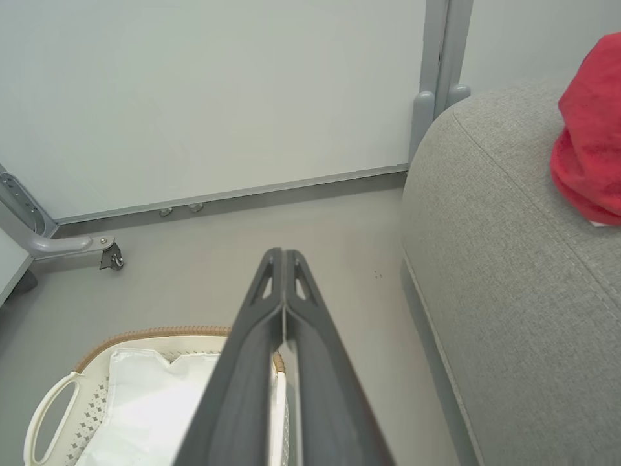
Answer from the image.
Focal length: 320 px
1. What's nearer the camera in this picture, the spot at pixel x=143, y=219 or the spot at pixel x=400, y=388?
Measured from the camera, the closer of the spot at pixel x=143, y=219 and the spot at pixel x=400, y=388 is the spot at pixel x=400, y=388.
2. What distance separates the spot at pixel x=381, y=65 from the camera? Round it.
The spot at pixel x=381, y=65 is at a depth of 60 cm.
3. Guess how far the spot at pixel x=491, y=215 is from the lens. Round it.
The range from the camera to the spot at pixel x=491, y=215 is 29 cm.
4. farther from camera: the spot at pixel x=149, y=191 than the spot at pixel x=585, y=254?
Yes.
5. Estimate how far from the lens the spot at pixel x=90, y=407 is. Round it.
The depth of the spot at pixel x=90, y=407 is 40 cm.
